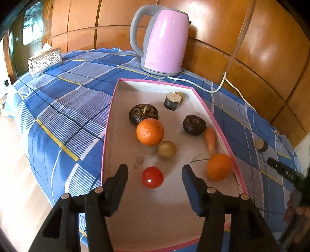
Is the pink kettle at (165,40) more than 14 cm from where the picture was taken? Yes
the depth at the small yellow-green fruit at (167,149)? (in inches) 5.9 in
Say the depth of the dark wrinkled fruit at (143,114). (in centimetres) 18.5 cm
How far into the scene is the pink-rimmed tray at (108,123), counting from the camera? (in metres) 0.156 m
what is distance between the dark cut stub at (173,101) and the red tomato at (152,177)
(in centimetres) 15.8 cm
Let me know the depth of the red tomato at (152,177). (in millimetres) 119 mm
